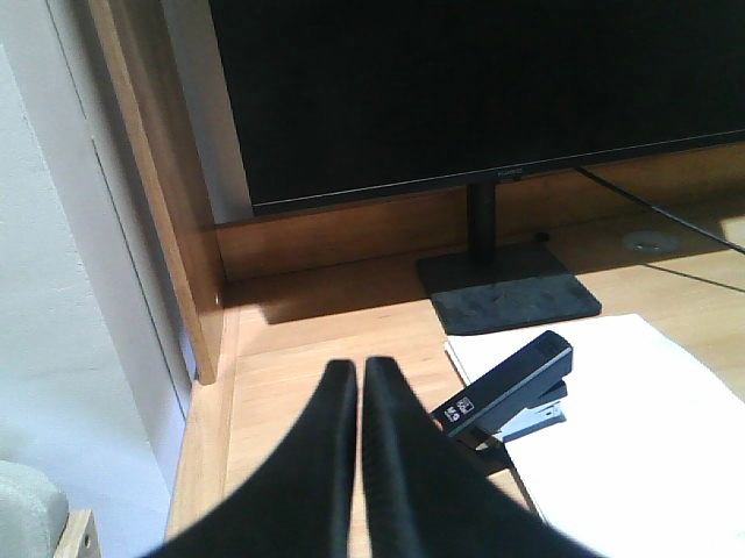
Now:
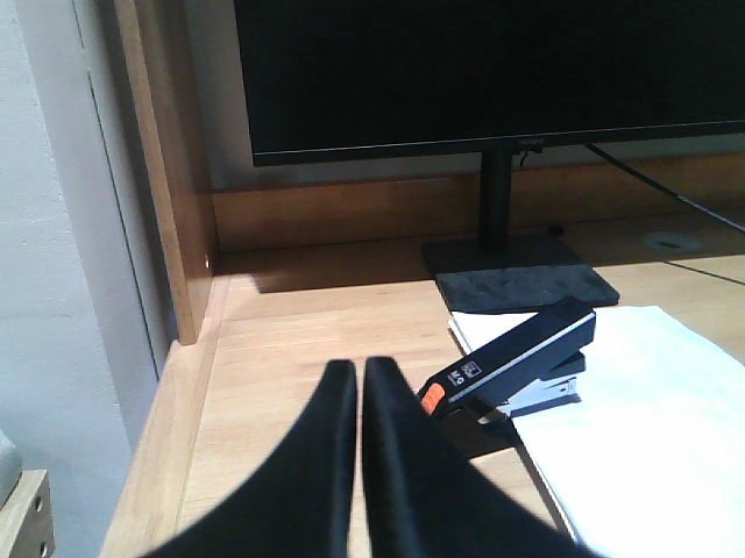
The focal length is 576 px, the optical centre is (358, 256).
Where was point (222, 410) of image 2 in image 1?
[246, 450]
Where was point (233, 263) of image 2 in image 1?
[240, 293]
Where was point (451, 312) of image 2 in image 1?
[447, 334]
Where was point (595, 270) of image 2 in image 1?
[579, 279]
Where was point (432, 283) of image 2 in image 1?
[428, 302]
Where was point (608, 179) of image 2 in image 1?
[588, 183]
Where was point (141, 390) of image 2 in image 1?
[167, 422]
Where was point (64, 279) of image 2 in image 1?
[90, 338]
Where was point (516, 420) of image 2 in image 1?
[508, 445]
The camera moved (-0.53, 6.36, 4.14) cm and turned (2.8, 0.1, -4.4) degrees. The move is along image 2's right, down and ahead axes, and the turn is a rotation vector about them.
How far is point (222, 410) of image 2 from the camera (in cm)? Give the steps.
Same point in image 1: (246, 450)
Lens distortion: small
Corrected for the turn = (246, 450) rotated by (-2.8, -0.1, 4.4) degrees = (227, 472)
Parallax in y = 472 - 410 = 62 px
Pixels from centre = 472 - 256 = 216 px
Depth = (focal length * move down - pixels from centre * move ahead) / parallax = (576 * 6.36 - 216 * 4.14) / 62 = (3663.36 - 894.24) / 62 = 2769.12 / 62 = 44.7 cm
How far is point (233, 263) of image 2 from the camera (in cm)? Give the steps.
Same point in image 1: (240, 293)
Lens distortion: small
Corrected for the turn = (240, 293) rotated by (-2.8, -0.1, 4.4) degrees = (235, 312)
Parallax in y = 312 - 263 = 49 px
Pixels from centre = 312 - 256 = 56 px
Depth = (focal length * move down - pixels from centre * move ahead) / parallax = (576 * 6.36 - 56 * 4.14) / 49 = (3663.36 - 231.84) / 49 = 3431.52 / 49 = 70.0 cm
